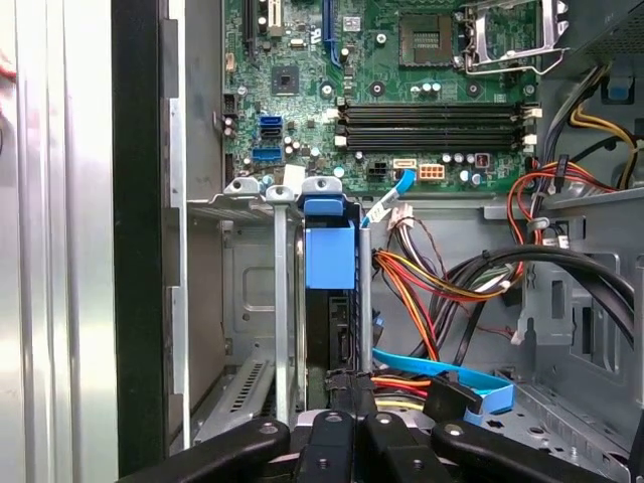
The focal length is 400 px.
Is it the case that the surface at (480, 88) is closer to the camera than the surface at (126, 225)? Return JSON.
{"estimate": false}

Please tell me the depth of the surface at (565, 349) as seen from the camera. Give it in cm. Return JSON.
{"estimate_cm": 27.9}

Taking the surface at (414, 449) as the reference, how far behind it is the surface at (226, 28) in depth (cm)? Return JSON.
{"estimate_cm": 21.6}

The surface at (542, 182) — depth (cm)? Return JSON.
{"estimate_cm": 29.8}

distance from camera to the surface at (480, 38) (cm)? Return JSON.
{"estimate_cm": 30.3}

What is the true 3D distance from the surface at (414, 449) to the surface at (480, 38) (cm)? Return JSON.
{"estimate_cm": 31.0}

